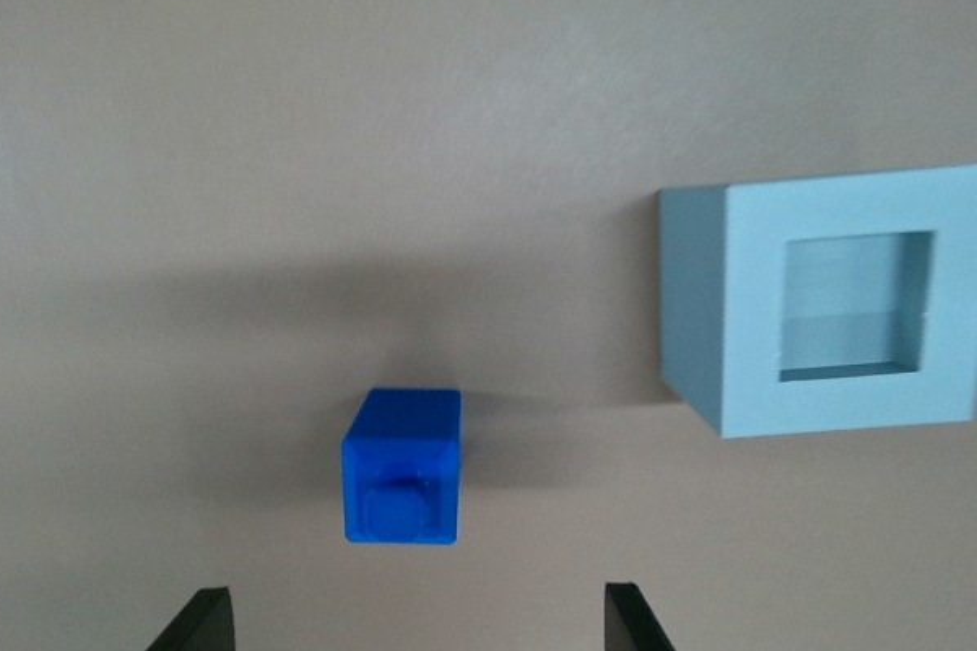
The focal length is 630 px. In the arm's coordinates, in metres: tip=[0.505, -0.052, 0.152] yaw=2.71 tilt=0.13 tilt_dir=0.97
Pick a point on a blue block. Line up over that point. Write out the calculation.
Blue block: pixel (820, 295)
Spot straight below the gripper: (445, 437)
Offset right in the picture ≈ 0.136 m
Offset up in the picture ≈ 0.055 m
Picture right, in the arm's axes = (cos(yaw), sin(yaw)) = (cos(2.71), sin(2.71)) = (-0.908, 0.418)
Picture up, in the arm's axes = (-sin(yaw), cos(yaw)) = (-0.418, -0.908)
Move = offset right × picture right + offset up × picture up = 0.136 × (-0.908, 0.418) + 0.055 × (-0.418, -0.908) = (-0.146, 0.007) m
Target = tip + move = (0.505, -0.052) + (-0.146, 0.007) = (0.359, -0.045) m
Length of the move = √((-0.146)² + 0.007²) = 0.146 m
Lined up before moving (within 0.02 m)? 0.146 ≥ 0.02, so no
